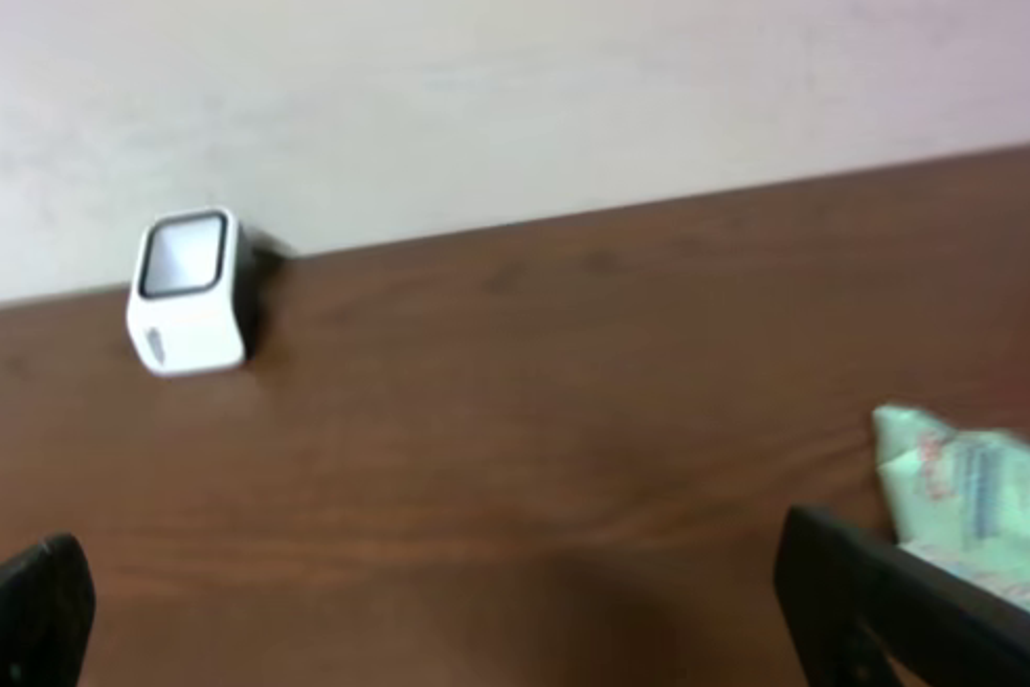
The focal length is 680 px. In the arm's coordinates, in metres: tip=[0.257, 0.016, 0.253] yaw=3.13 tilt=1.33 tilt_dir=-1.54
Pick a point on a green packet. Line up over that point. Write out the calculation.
Green packet: at (974, 482)
Spot straight below the gripper: below the image
Error right in the image ≈ 0.241 m
Error up in the image ≈ 0.165 m
Image right, in the arm's axes = (cos(yaw), sin(yaw)) = (cos(3.13), sin(3.13)) = (-1.000, 0.012)
Image up, in the arm's axes = (-sin(yaw), cos(yaw)) = (-0.012, -1.000)
Move = error right × image right + error up × image up = 0.241 × (-1.000, 0.012) + 0.165 × (-0.012, -1.000) = (-0.243, -0.162) m
Goal = tip + move = (0.257, 0.016) + (-0.243, -0.162) = (0.014, -0.146) m
Length of the move = √((-0.243)² + (-0.162)²) = 0.292 m
Lined up before moving (within 0.02 m)? 0.292 ≥ 0.02, so no
